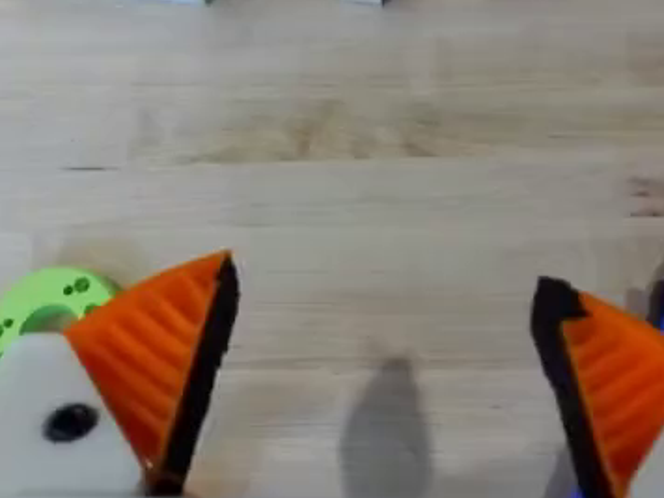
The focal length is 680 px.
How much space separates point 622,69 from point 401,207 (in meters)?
0.172

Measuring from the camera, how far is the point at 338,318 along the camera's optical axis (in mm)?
413

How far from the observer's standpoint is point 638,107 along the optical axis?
425mm

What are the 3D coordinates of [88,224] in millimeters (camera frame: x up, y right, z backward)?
(16, -160, -461)

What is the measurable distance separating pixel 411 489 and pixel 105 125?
31.6 centimetres

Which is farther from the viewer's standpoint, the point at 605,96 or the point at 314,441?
the point at 605,96

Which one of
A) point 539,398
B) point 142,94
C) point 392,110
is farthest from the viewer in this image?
point 142,94

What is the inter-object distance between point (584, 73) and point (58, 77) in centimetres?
36.9

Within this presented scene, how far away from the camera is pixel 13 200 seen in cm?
47.8

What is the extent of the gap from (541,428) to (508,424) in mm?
18

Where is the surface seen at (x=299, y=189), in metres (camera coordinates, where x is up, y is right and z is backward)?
(0.039, -0.021, -0.445)

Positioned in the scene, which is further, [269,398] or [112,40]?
[112,40]

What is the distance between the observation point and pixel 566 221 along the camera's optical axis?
0.409 meters

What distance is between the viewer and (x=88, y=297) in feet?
1.390

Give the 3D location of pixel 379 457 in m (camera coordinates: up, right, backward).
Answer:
(-0.117, 0.027, -0.383)

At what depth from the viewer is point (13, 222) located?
18.55 inches

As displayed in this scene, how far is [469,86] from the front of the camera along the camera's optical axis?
0.449 meters

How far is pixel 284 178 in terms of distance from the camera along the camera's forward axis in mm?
450

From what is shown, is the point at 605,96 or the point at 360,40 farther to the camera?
the point at 360,40

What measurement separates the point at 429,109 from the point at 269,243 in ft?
0.452

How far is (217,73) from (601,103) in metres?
0.262

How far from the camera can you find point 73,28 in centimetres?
51.9

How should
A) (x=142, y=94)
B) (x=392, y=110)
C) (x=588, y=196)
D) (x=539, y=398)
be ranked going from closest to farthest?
(x=539, y=398) < (x=588, y=196) < (x=392, y=110) < (x=142, y=94)
